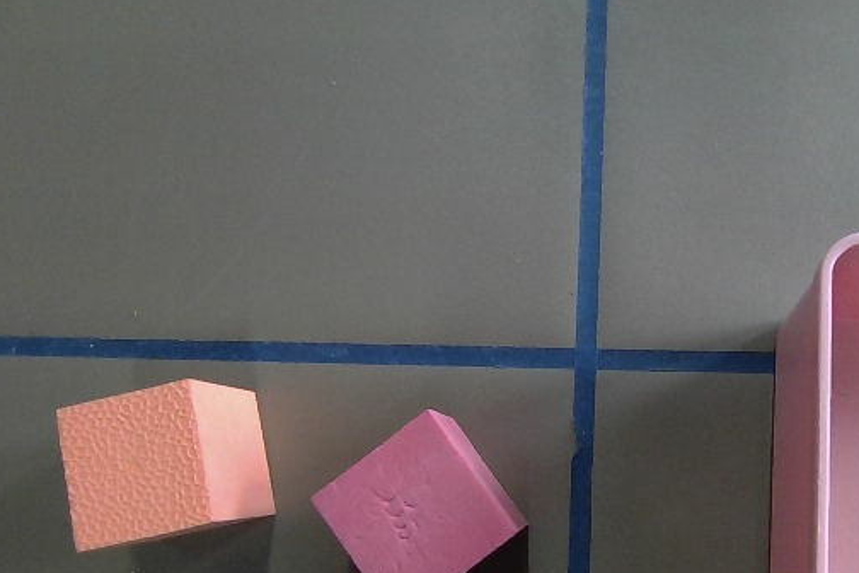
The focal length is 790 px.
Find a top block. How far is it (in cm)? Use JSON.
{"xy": [164, 461], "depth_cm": 32.0}
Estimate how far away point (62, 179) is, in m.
0.400
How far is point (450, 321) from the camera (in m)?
0.377
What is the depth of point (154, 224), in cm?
39.4
